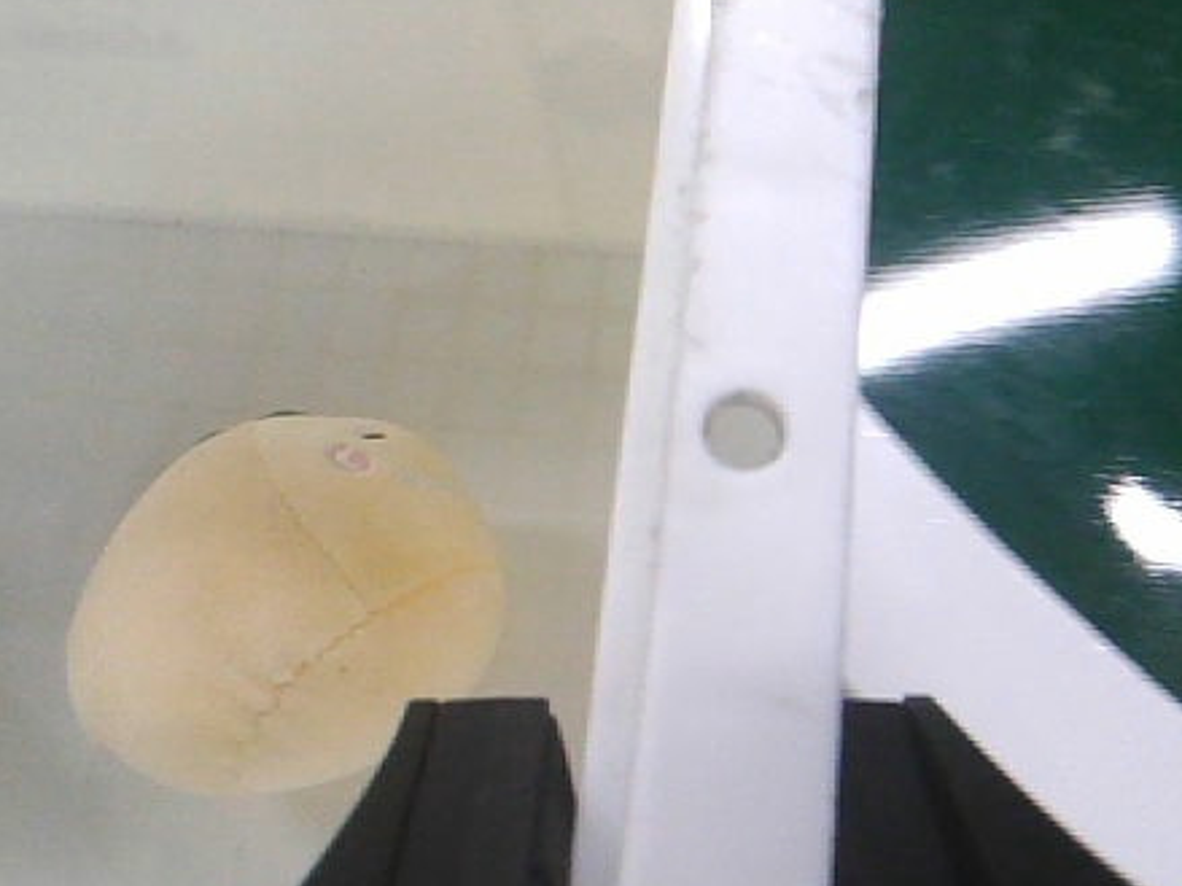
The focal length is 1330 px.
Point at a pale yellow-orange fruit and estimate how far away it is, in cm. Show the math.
Position in the image: (300, 583)
Opposite edges: (101, 739), (456, 478)
Span in pixels = √((456 - 101)² + (739 - 478)²) = 441 px
True span ≈ 8.3 cm
Depth = focal length · true span / span in pixels = 1330 · 8.3 / 441 = 25.0 cm
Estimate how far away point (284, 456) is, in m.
0.258
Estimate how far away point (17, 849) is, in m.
0.310
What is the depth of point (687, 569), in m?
0.093
